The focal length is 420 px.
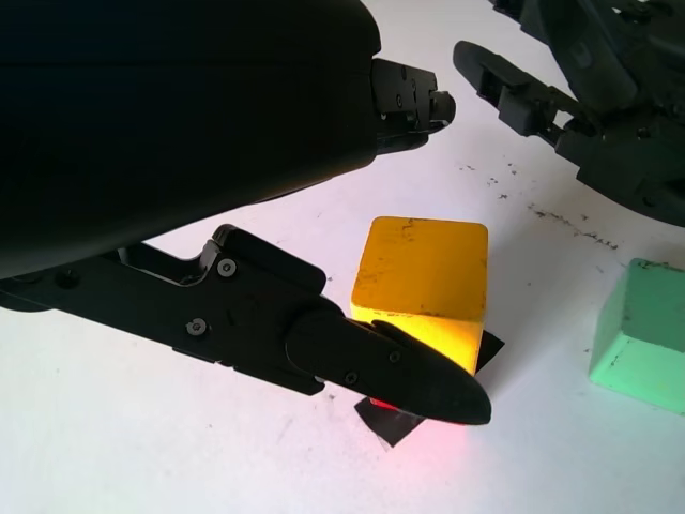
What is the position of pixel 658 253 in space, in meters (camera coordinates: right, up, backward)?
(0.193, 0.000, -0.253)

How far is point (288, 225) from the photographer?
1.064 feet

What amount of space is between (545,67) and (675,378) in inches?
12.62

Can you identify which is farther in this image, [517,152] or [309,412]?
[517,152]

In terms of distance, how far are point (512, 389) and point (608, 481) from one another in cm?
5.4

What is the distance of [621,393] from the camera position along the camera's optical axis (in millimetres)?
208

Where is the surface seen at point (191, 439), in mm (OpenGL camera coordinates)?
(-84, -104, -232)

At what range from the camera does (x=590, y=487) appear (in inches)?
7.42

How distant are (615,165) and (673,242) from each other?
0.111 metres

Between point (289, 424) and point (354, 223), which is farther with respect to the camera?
point (354, 223)

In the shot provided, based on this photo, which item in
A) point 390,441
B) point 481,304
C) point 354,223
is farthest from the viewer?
point 354,223

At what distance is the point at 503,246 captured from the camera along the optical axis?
0.909 feet

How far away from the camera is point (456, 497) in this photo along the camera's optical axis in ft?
0.643

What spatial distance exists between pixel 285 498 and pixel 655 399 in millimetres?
185

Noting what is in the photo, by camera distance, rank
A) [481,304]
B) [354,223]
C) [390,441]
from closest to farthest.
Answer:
[481,304] < [390,441] < [354,223]

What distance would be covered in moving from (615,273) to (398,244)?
0.165m

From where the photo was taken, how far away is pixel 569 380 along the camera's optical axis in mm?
217

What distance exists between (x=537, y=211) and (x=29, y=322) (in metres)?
0.378

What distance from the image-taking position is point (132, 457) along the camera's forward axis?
0.233 metres

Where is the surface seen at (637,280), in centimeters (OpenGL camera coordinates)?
(13.6, -1.2, -19.2)

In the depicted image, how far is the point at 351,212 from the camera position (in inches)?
12.64

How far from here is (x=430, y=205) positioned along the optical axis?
31.1cm
